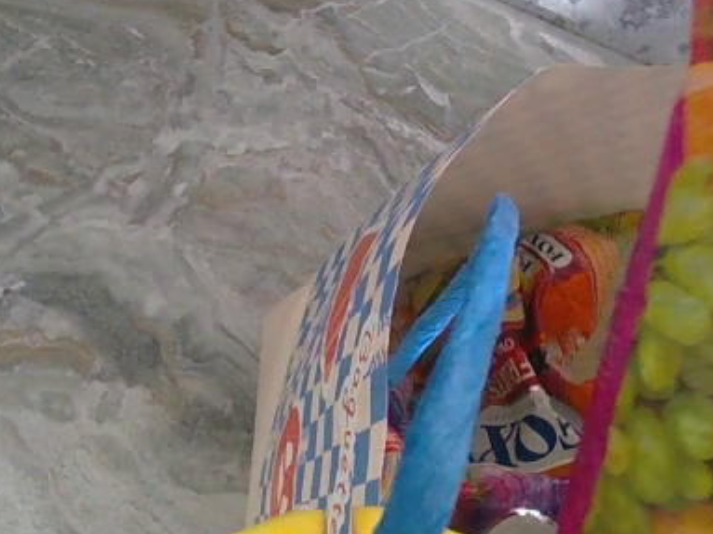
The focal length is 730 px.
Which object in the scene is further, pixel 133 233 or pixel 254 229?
pixel 254 229

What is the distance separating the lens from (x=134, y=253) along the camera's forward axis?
1.370 feet

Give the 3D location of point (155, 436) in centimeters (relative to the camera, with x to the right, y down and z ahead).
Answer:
(-10.8, 9.1, 38.8)

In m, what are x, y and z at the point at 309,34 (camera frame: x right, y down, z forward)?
(-0.034, -0.166, 0.521)

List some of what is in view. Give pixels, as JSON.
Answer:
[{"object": "blue cord handle", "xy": [451, 384]}]

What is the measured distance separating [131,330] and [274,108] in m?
0.180

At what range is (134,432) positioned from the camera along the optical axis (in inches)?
15.12

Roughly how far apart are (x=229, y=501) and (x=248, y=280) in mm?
128

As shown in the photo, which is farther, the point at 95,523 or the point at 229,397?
the point at 229,397

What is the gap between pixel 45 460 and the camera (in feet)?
1.191

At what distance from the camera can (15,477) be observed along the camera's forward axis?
355 mm

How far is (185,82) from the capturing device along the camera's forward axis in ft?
1.540

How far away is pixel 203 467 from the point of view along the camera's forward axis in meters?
0.392

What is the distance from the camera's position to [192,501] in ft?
1.258

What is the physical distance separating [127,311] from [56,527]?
11.8cm

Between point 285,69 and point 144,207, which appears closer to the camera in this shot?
point 144,207

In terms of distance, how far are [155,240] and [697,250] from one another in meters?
0.338

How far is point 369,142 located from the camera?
20.01 inches
